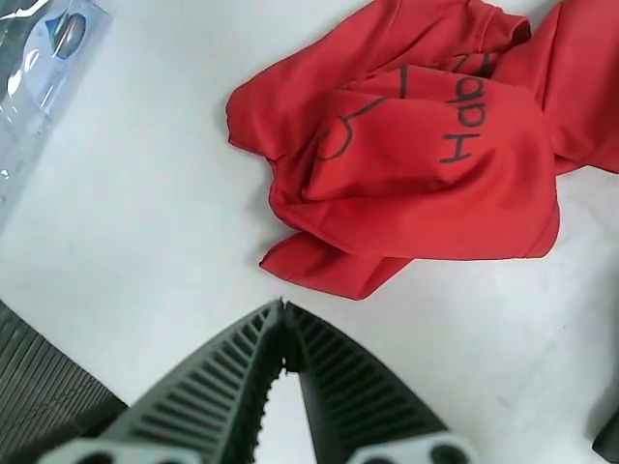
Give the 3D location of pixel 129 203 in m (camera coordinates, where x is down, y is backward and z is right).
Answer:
(-0.019, -0.295, -0.122)

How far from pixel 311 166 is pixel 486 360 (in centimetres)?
15.2

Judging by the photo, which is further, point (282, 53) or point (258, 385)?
point (282, 53)

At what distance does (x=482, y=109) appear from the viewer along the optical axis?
0.20 m

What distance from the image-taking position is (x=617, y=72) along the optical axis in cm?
22.0

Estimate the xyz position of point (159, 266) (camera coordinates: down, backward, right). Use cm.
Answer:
(2.3, -29.3, -10.1)

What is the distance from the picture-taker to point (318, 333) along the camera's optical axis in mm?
113

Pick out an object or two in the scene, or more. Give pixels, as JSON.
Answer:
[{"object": "clear plastic packet", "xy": [39, 58]}]

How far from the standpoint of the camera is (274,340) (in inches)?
4.56

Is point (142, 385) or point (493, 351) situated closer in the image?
point (493, 351)

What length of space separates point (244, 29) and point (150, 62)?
0.07 m

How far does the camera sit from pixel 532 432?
25.3 cm

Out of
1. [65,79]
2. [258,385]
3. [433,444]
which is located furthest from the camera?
[65,79]

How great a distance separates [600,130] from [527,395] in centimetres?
15.1

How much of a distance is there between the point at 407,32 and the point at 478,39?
39mm

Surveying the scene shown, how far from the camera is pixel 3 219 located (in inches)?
12.26

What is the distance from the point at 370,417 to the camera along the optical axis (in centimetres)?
8.5

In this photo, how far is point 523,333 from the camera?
0.25 m
